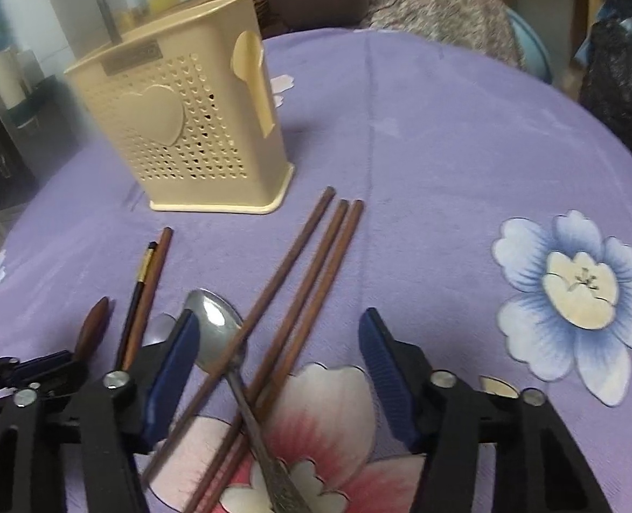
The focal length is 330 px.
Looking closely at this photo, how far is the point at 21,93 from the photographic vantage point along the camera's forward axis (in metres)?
0.52

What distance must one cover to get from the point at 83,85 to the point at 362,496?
30.6 centimetres

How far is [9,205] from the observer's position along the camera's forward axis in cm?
73.4

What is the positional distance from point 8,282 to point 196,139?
0.956 feet

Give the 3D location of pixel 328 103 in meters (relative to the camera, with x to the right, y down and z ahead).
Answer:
(0.017, -0.170, 0.342)

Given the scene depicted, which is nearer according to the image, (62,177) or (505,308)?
(505,308)

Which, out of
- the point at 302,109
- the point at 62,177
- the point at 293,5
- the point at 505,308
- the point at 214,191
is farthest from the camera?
the point at 293,5

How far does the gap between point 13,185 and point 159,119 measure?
95.9 centimetres

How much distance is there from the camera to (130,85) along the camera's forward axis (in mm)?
169

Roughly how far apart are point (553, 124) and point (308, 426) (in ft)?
1.15

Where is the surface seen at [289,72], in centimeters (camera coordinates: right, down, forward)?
(-3.2, -25.9, 41.6)

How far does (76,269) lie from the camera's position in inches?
9.67

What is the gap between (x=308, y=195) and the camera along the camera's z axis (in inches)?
10.05

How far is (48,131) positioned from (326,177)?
99.0 cm

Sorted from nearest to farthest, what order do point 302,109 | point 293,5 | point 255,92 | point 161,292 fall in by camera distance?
point 255,92 → point 161,292 → point 302,109 → point 293,5

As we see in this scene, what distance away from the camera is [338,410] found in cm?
15.5

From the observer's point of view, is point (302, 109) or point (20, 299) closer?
point (20, 299)

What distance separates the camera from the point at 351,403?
156 mm

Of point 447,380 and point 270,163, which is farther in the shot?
point 270,163

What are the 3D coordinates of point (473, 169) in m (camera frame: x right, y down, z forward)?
(0.131, -0.068, 0.242)

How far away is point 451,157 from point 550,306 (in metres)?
0.15

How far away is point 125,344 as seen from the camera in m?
0.19

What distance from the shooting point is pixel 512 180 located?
228mm
